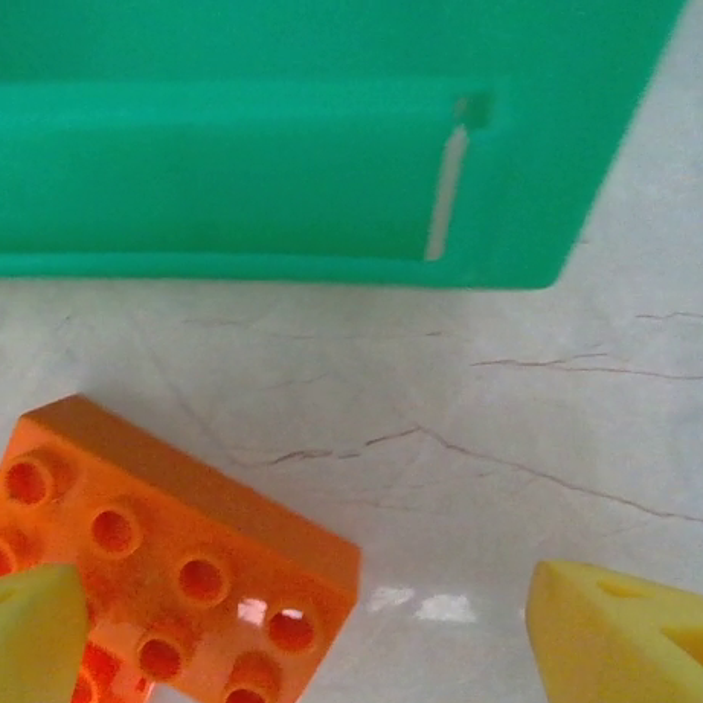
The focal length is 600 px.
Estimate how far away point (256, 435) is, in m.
0.114
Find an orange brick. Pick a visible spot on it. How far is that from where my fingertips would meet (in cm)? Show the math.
Where the fingertips would meet: at (304, 594), depth ≈ 9.3 cm
Orange brick: at (221, 590), depth ≈ 9.6 cm
Forward = object depth - fingertip depth = 9.6 - 9.3 = 0.3 cm
Right of the fingertips ≈ -1.3 cm
Down from the fingertips ≈ 0.1 cm
Distance = √(forward² + right² + down²) = √(0.3² + (-1.3)² + 0.1²) = 1.3 cm
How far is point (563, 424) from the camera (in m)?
0.105
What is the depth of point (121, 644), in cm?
10.3
